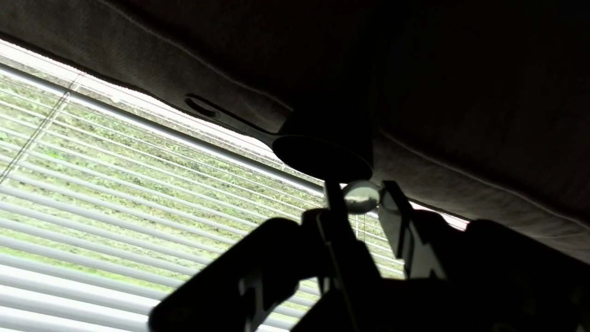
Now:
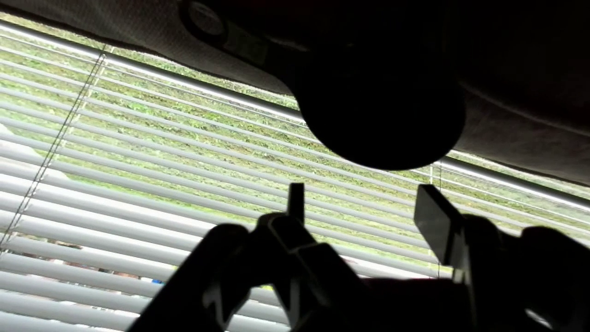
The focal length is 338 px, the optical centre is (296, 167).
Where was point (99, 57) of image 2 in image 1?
[63, 95]
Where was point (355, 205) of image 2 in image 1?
hidden
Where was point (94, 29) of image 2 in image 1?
[98, 67]
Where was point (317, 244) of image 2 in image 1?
on the gripper
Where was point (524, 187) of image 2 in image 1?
hidden
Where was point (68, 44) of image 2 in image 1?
[33, 80]
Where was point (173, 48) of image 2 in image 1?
[168, 89]
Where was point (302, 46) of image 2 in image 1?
[274, 96]
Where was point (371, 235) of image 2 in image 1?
hidden
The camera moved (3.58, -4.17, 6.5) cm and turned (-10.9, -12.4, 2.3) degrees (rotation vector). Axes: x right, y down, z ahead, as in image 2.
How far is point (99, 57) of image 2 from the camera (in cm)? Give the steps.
Match in image 1: (63, 95)
Lens distortion: small
Corrected for the turn = (63, 95) rotated by (10.9, 12.4, -2.3) degrees = (146, 44)
Disparity in x = 146 − 99 = 47 px
Pixels from centre = 146 − 296 = -150 px
Depth = (focal length × move right − pixels from centre × move ahead) / disparity = (338 × 3.58 − (-150) × 6.5) / 47 = (1210.04 − (-975)) / 47 = 2185.04 / 47 = 46.5 cm
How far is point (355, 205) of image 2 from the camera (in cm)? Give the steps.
Match in image 1: hidden, so can't triangulate
Estimated depth ≈ 55.2 cm
